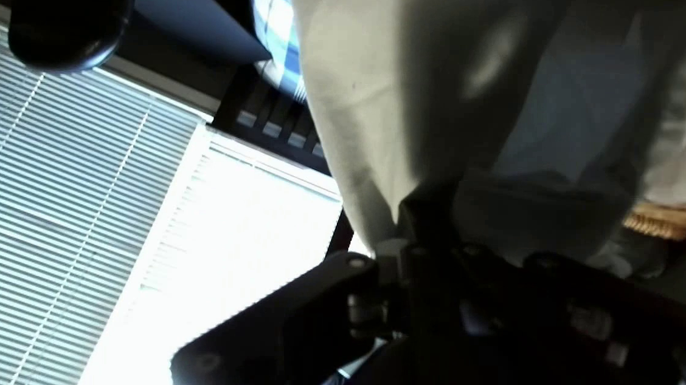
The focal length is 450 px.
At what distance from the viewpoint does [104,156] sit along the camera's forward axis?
4.981 feet

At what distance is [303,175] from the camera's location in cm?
168.6

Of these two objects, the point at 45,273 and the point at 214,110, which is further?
the point at 214,110

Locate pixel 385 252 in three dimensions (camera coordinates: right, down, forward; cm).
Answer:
(1.3, 1.9, 13.9)

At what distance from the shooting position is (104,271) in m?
1.433

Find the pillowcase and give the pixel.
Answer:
[362,82]

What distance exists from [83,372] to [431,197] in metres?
1.565

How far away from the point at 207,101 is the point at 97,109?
0.372 meters

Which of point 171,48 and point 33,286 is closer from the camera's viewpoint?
point 33,286

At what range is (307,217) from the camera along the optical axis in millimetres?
1666

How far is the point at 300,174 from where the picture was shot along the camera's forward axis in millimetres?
1683

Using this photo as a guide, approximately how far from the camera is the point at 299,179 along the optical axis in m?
1.694

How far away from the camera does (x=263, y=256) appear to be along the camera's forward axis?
158.5 centimetres

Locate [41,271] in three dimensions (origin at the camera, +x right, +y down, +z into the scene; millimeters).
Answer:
(-947, 249, 1386)

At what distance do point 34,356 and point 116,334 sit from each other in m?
0.228

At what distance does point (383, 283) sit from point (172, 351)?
1.515 m

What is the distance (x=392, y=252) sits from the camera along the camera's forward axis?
13.5cm

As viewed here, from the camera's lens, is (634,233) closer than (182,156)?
Yes
